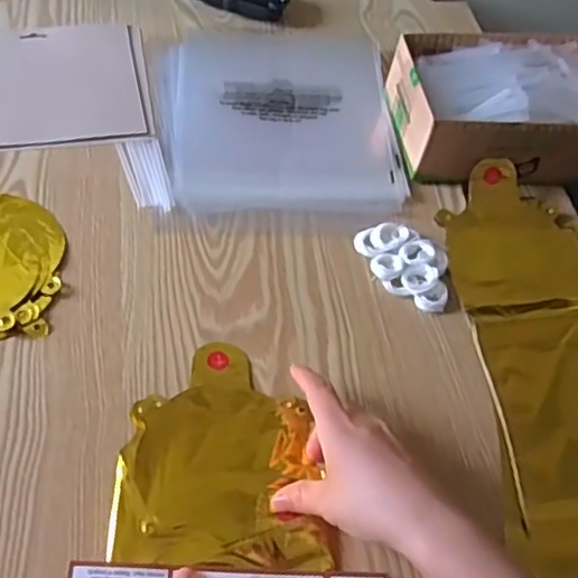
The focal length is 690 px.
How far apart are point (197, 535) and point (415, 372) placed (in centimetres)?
19.9

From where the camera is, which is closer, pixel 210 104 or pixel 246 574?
pixel 246 574

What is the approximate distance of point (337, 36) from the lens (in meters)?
0.739

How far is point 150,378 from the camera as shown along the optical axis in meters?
0.491

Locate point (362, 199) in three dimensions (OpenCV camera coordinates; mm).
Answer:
(63, -79, 616)

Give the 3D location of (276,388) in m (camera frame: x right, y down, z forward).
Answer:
(-0.011, 0.071, 0.505)

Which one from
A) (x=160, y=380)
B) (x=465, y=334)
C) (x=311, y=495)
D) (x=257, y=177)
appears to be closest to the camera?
(x=311, y=495)

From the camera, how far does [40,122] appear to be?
2.021 feet

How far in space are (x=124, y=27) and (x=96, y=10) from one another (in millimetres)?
44

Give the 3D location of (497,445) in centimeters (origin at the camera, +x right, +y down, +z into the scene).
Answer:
(14.2, 10.7, 50.5)

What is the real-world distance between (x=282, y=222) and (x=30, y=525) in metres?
0.308

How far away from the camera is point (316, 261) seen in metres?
0.574

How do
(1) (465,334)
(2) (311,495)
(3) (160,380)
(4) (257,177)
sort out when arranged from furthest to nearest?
(4) (257,177) > (1) (465,334) > (3) (160,380) > (2) (311,495)

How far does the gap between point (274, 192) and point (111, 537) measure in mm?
318

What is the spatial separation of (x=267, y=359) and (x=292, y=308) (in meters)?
0.050

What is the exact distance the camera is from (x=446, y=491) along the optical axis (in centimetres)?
48.4

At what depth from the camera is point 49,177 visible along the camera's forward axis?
581 mm

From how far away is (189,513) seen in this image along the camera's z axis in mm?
442

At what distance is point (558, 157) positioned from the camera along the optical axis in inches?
24.81

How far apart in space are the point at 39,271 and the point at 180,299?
0.371ft

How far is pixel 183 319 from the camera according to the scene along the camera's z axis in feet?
1.713

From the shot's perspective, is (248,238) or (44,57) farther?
(44,57)

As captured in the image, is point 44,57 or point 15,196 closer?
point 15,196
